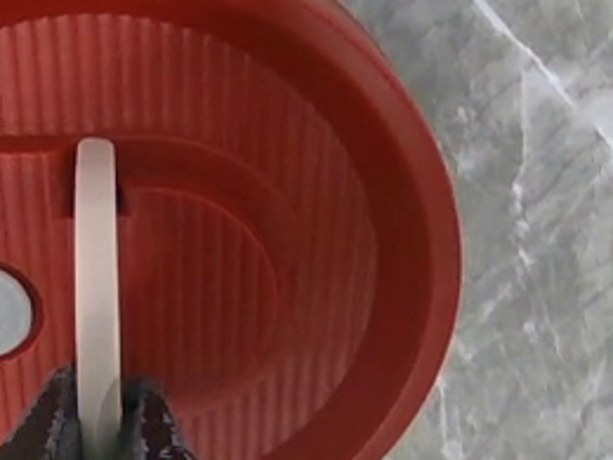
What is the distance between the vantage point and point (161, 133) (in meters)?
0.144

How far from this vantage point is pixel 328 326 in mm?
164

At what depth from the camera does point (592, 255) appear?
0.771 feet

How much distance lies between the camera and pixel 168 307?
0.156 meters

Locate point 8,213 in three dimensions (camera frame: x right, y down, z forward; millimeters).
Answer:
(-47, -3, 140)

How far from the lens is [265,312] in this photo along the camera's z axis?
161mm

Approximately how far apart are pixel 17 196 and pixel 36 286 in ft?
0.052

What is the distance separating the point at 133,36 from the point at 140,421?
5.7 cm

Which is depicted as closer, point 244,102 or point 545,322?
point 244,102

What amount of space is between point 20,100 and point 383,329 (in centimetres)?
7.2

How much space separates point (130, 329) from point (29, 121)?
1.57 inches

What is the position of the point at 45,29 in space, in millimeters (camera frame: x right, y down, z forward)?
(-38, -30, 133)

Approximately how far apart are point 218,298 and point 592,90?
0.113 m

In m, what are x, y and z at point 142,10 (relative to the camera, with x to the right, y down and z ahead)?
(-0.024, -0.032, 0.136)

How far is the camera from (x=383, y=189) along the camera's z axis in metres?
0.154

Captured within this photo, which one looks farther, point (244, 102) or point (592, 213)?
point (592, 213)

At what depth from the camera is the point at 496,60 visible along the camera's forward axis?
0.723 feet

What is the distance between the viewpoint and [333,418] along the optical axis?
16.7cm

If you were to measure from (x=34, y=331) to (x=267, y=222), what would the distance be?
4.3 centimetres

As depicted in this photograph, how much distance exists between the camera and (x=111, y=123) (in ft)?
0.464
